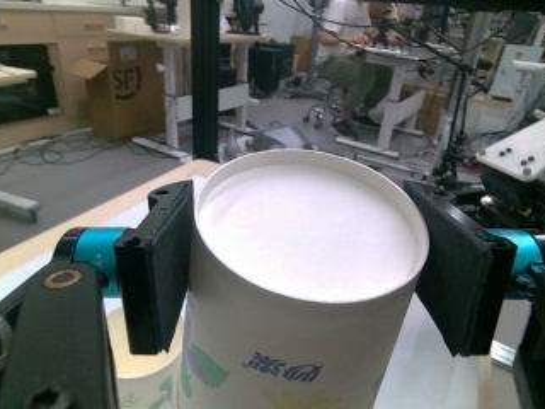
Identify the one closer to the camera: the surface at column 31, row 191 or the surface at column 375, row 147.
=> The surface at column 31, row 191.
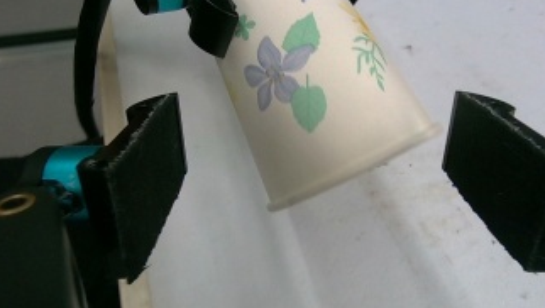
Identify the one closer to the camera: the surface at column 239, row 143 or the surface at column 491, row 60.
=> The surface at column 239, row 143.
